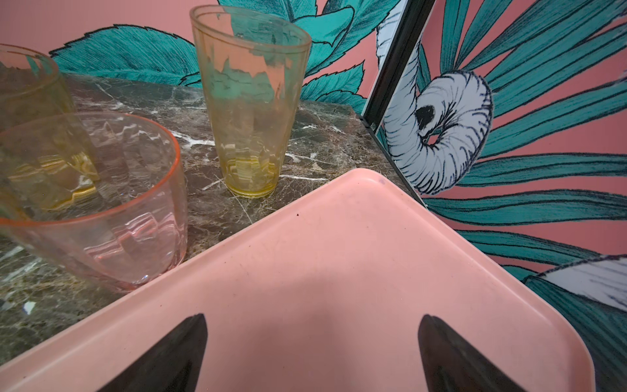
What lateral correction lines the TCP up with the tray at (339, 254)? Answer in a sentence. It comes to 1.2 inches to the right.
How far is the tray at (339, 254) from where the picture was taken? Tell me briefly. Depth: 8.5 inches.
